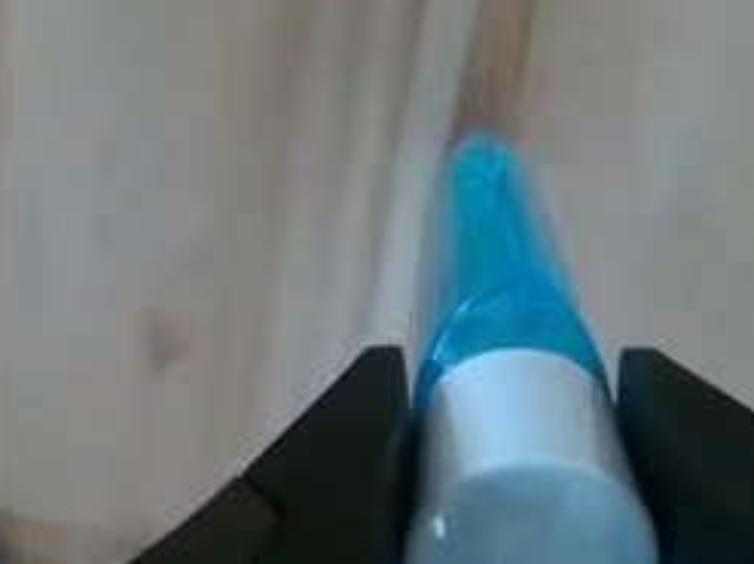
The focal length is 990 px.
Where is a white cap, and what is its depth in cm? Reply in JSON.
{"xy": [535, 550], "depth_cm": 8.5}
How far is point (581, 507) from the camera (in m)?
0.08
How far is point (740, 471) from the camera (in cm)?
7.5
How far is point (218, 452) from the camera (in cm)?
21.7
